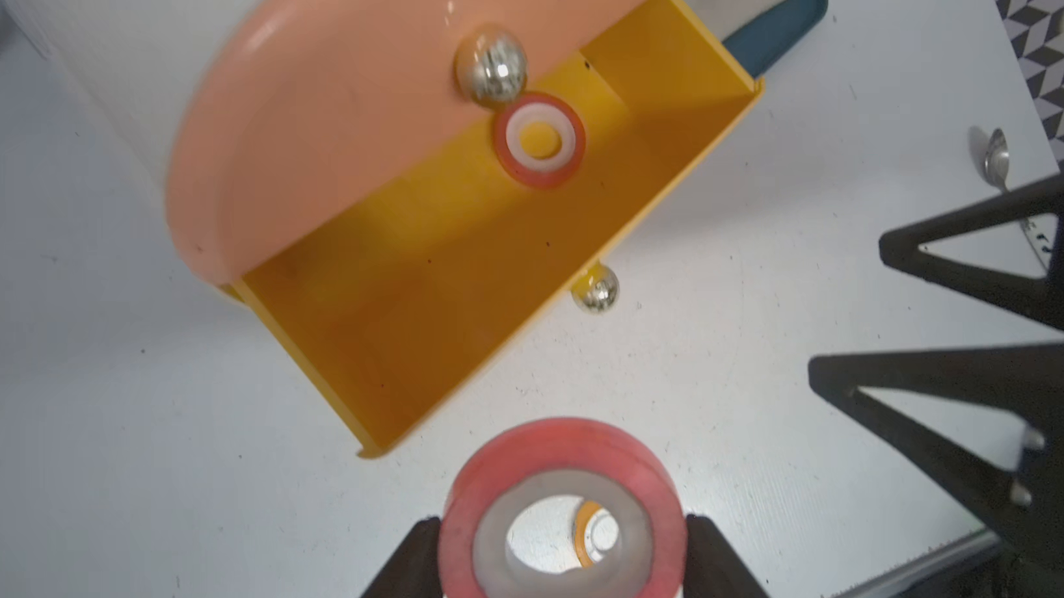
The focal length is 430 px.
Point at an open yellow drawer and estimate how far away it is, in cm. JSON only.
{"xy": [421, 331], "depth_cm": 24.0}
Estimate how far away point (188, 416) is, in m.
0.290
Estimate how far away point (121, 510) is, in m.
0.276
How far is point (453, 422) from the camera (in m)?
0.319
